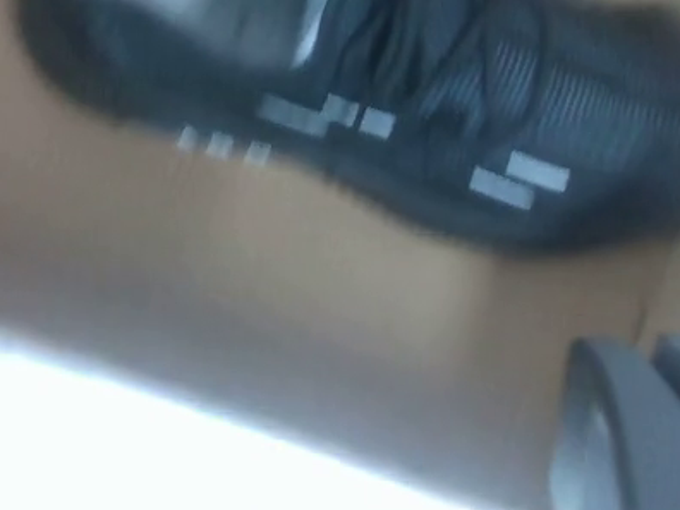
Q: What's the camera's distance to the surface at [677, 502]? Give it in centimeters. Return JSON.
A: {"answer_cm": 8.6}
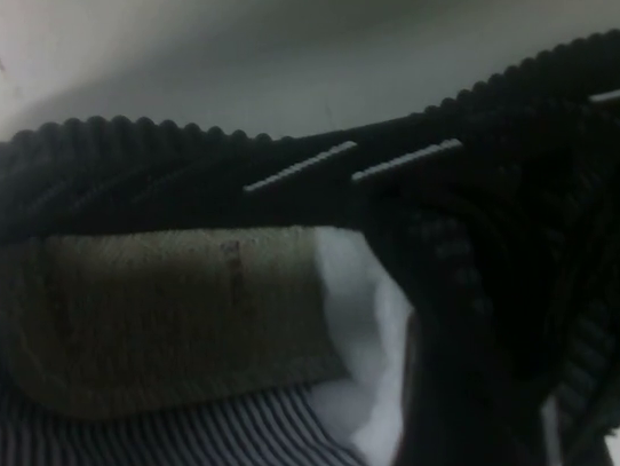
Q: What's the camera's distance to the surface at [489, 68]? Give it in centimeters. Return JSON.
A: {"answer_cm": 18.3}
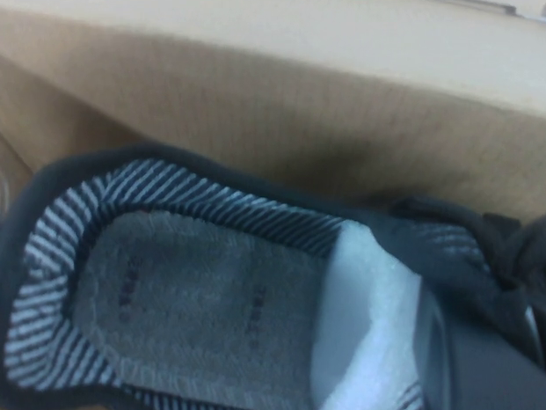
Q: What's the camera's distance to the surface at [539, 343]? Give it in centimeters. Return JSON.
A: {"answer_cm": 8.7}
